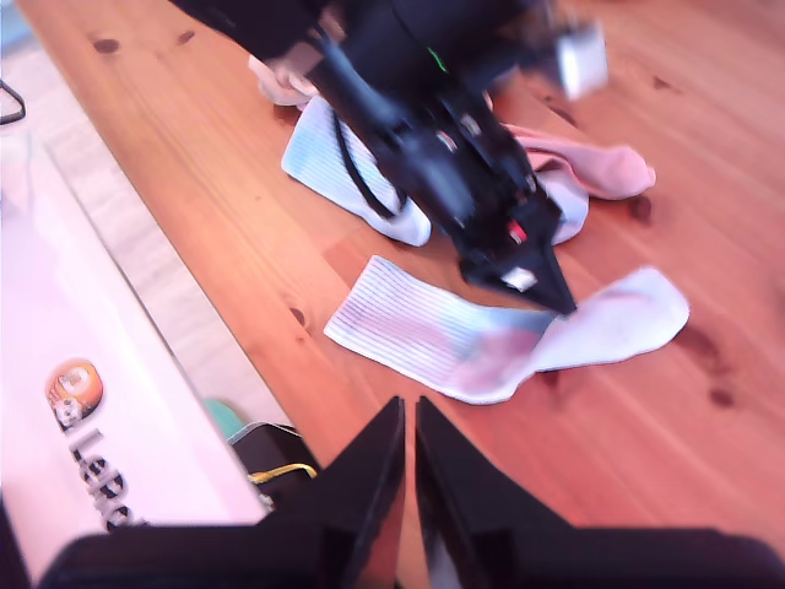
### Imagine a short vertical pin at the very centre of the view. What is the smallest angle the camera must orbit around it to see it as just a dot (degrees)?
30°

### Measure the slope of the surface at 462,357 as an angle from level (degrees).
4°

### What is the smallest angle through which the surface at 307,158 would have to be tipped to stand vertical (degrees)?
43°

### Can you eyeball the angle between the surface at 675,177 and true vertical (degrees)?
90°

